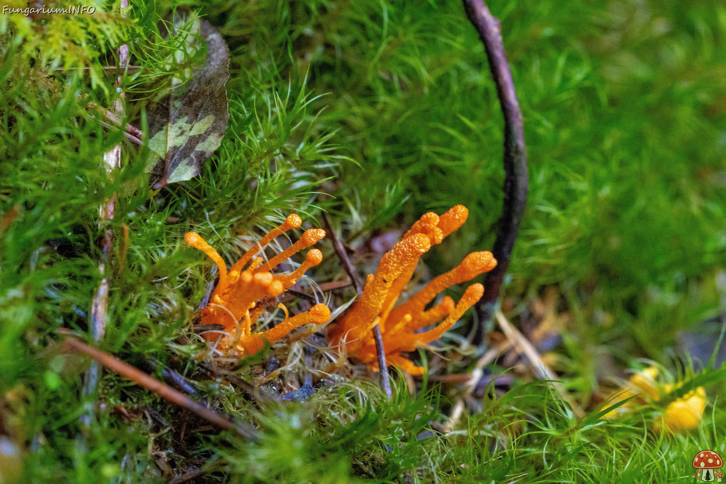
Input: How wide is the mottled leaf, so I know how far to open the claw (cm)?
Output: roughly 2.1 centimeters
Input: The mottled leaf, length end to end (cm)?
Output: roughly 4.5 centimeters
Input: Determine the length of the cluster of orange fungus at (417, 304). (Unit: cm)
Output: roughly 5.1 centimeters
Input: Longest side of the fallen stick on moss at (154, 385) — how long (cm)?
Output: roughly 4.6 centimeters
